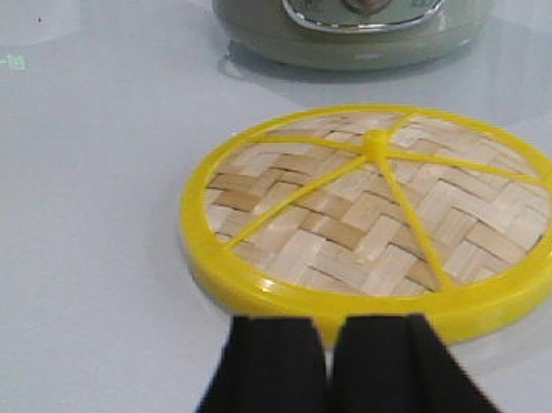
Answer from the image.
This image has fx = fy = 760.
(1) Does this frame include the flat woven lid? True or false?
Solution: True.
